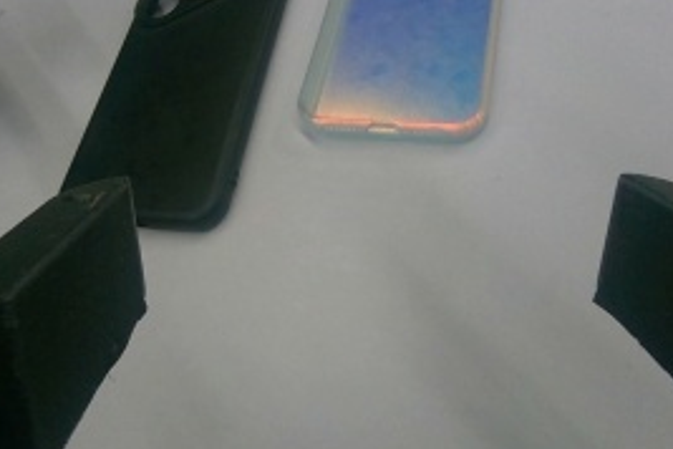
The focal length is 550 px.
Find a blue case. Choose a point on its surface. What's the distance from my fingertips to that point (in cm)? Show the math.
Where the fingertips would meet: at (375, 246), depth: about 11.2 cm
Blue case: at (422, 18), depth: about 23.6 cm
Ahead = object depth - fingertip depth = 23.6 - 11.2 = 12.4 cm
Right of the fingertips: about 3.0 cm
Down from the fingertips: about -9.1 cm
Total distance = sqrt(ahead^2 + right^2 + down^2) = sqrt(12.4^2 + 3.0^2 + (-9.1)^2) = 15.7 cm
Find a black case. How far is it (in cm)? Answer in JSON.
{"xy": [182, 74], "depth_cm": 24.2}
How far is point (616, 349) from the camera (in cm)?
15.8
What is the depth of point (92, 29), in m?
0.292
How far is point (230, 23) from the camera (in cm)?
25.0
